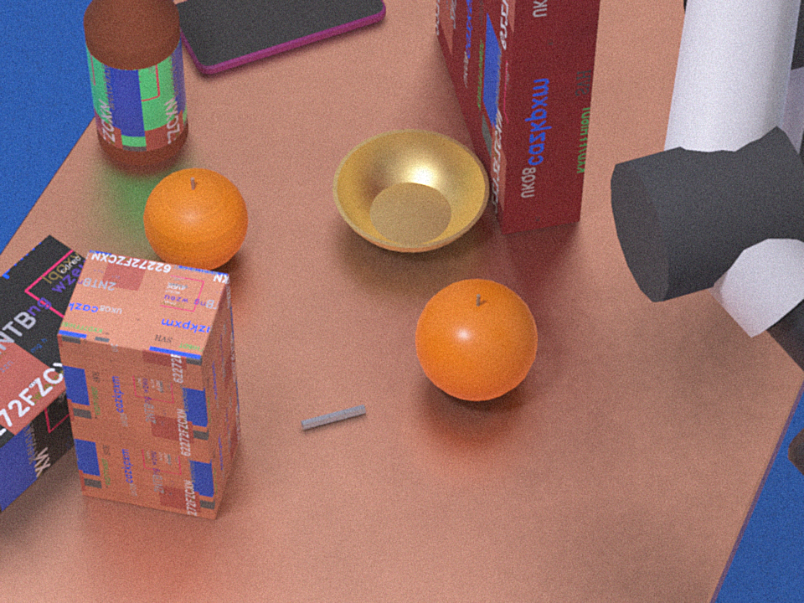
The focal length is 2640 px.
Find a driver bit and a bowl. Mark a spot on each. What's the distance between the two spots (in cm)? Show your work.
Driver bit: at (332, 417), depth ≈ 173.9 cm
Bowl: at (410, 189), depth ≈ 186.4 cm
Difference in the image plane ≈ 16.4 cm
Depth difference = 186.4 − 173.9 = 12.5 cm
Straight-line distance = √(difference in the image plane² + depth difference²) = √(16.4² + 12.5²) = 20.6 cm
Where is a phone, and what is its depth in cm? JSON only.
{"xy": [265, 27], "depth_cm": 195.5}
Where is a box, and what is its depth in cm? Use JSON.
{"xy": [152, 383], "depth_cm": 159.0}
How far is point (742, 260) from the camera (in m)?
1.526
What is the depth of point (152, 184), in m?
1.870
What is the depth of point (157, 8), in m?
1.791
